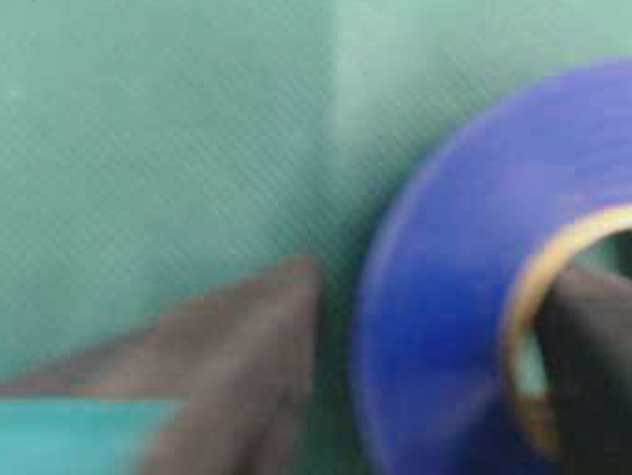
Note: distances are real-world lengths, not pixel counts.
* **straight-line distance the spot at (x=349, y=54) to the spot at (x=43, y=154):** 44 mm
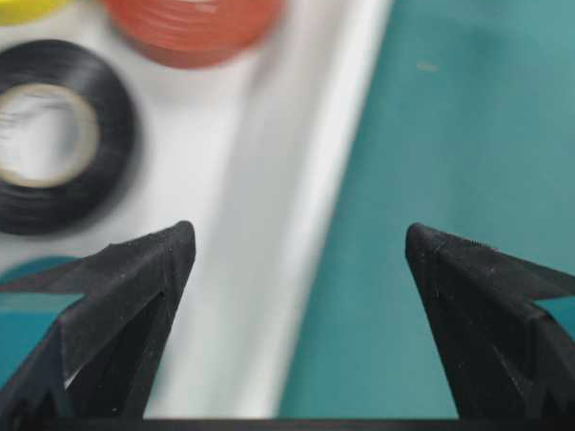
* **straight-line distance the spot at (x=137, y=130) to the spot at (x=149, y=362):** 108 mm
